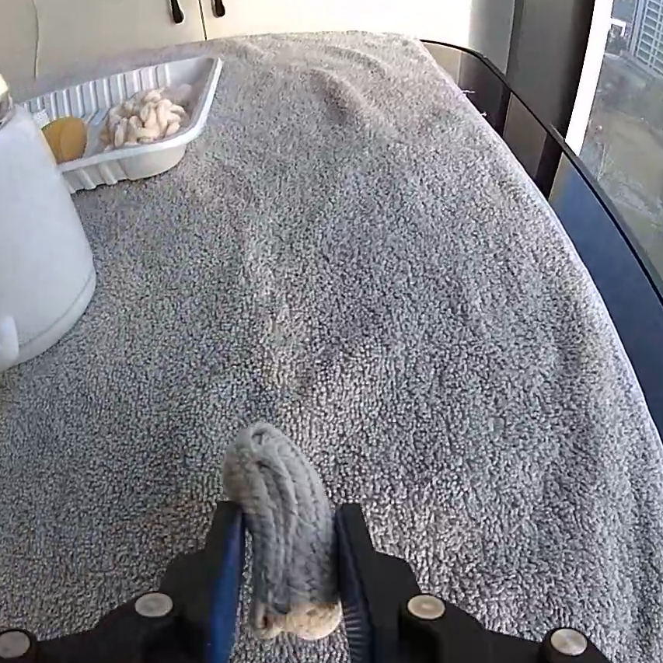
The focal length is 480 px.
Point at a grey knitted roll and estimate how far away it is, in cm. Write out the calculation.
Location: (286, 526)
Opposite edges: (251, 538), (333, 522)
Apparent size = sqrt((333 - 251)^2 + (538 - 522)^2) = 84 px
Physical size: about 1.9 cm
Distance from the camera = focal length * physical size / apparent size = 480 * 1.9 / 84 = 10.9 cm
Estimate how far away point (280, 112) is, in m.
0.310
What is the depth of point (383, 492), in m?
0.147
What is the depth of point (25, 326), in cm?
17.8
